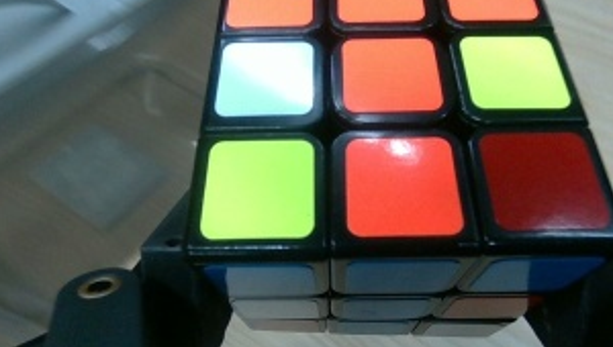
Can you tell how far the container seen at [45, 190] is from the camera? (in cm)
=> Approximately 26.9 cm.
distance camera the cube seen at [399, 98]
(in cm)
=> Approximately 7.4 cm.
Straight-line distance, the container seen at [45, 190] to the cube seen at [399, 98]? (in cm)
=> Approximately 25.9 cm.
